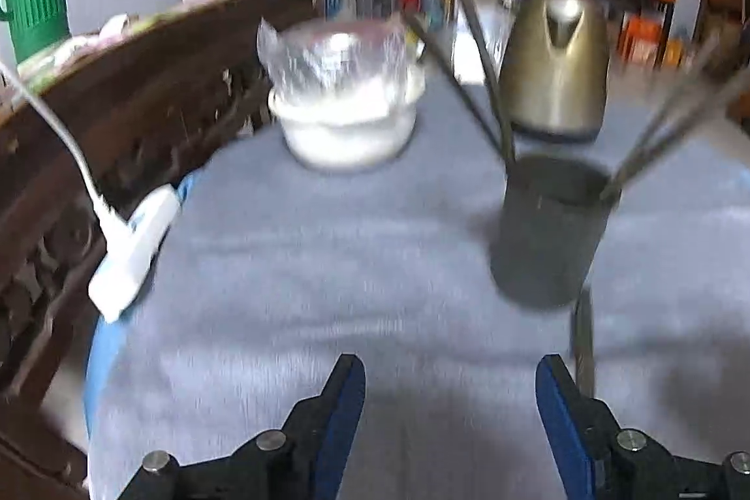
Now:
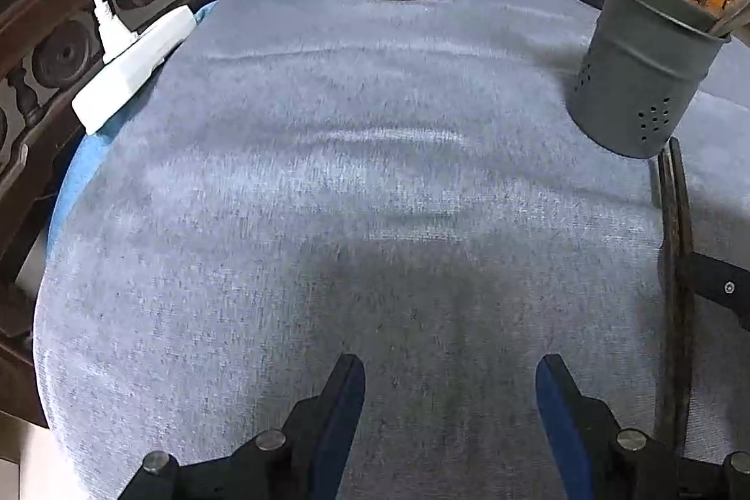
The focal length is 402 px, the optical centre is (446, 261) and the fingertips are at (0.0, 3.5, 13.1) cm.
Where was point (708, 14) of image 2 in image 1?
[603, 171]
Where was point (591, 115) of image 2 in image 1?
[508, 283]
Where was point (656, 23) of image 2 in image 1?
[547, 206]
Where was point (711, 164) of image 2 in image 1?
[627, 295]
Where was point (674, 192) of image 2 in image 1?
[582, 341]
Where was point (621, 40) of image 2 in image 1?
[522, 222]
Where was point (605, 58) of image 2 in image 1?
[509, 242]
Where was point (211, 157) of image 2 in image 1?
[212, 349]
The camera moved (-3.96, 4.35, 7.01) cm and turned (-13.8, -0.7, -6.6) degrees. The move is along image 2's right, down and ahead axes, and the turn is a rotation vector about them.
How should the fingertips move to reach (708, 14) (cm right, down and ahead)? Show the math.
In image 1: (603, 171)
Lens distortion: too large to triangulate
Estimated depth ≈ 17.9 cm
Right of the camera ≈ 16.8 cm
Down from the camera ≈ -15.9 cm
Offset = (right, down, depth) − fingertips = (16.8, -15.9, 17.9) − (0.0, 3.5, 13.1) = (16.8, -19.4, 4.8) cm
Between the fingers? no
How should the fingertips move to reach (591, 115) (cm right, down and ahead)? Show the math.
In image 1: (508, 283)
Lens distortion: too large to triangulate
Estimated depth ≈ 23.3 cm
Right of the camera ≈ 9.2 cm
Down from the camera ≈ -9.3 cm
Offset = (right, down, depth) − fingertips = (9.2, -9.3, 23.3) − (0.0, 3.5, 13.1) = (9.2, -12.8, 10.2) cm
Between the fingers? no
